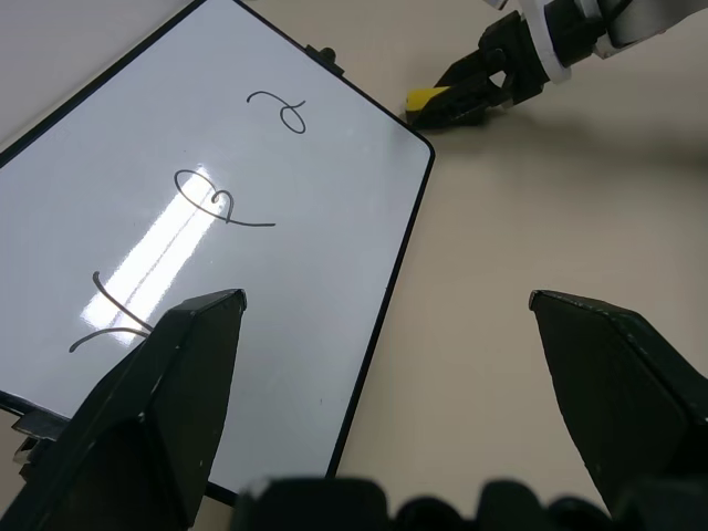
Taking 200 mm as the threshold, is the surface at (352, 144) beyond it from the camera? yes
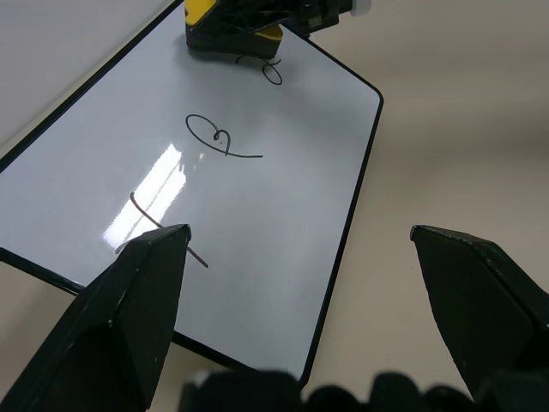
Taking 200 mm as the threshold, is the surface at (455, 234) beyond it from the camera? no
